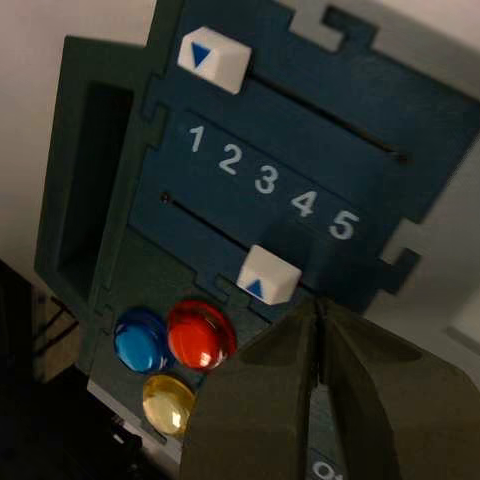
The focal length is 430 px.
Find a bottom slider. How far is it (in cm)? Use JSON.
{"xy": [269, 276], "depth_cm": 14.0}
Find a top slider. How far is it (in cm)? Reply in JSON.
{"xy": [215, 61], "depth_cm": 12.3}
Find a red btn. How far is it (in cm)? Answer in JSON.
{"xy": [200, 336], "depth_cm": 16.9}
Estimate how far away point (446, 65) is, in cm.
11.4
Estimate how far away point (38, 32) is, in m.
0.278
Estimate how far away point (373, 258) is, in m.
0.138
